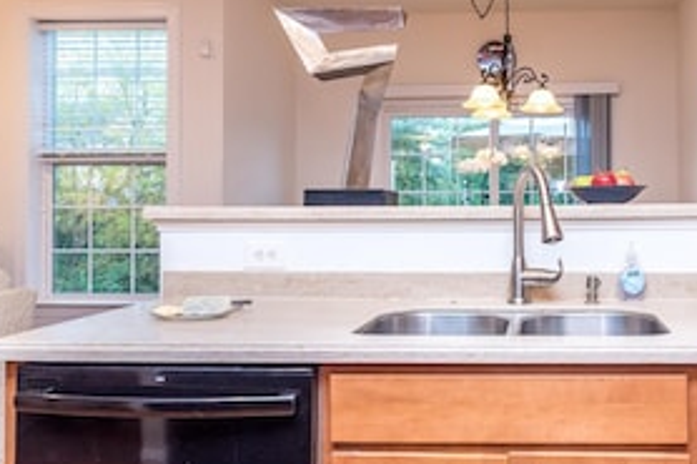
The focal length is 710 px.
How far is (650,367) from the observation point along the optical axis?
1.28 metres

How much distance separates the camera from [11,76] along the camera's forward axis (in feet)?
17.1

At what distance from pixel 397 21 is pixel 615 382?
1621mm

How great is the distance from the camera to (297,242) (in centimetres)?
215

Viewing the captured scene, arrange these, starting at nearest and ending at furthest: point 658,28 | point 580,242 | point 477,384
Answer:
point 477,384, point 580,242, point 658,28

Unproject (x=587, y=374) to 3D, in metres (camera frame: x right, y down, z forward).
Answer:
(0.46, 0.27, 1.31)

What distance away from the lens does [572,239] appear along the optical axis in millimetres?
1911

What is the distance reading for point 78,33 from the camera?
17.1ft

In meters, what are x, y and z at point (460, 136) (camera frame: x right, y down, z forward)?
(0.93, -0.77, 5.68)

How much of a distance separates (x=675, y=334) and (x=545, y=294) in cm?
56

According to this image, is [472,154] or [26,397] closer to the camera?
[26,397]

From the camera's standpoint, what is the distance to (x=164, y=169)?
509cm

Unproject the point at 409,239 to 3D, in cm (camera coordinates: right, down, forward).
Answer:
(19, 2, 205)

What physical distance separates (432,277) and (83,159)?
3739 mm

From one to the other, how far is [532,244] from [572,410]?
0.71 metres

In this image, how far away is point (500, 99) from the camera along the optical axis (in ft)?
12.4

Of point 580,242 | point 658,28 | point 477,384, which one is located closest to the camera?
point 477,384

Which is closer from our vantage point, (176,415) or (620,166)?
(176,415)

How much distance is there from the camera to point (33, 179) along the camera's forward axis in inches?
206

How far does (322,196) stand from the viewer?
2.31 metres

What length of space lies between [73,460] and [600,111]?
4635 mm

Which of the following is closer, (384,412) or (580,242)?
(384,412)

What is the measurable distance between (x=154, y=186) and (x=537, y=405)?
4141 millimetres
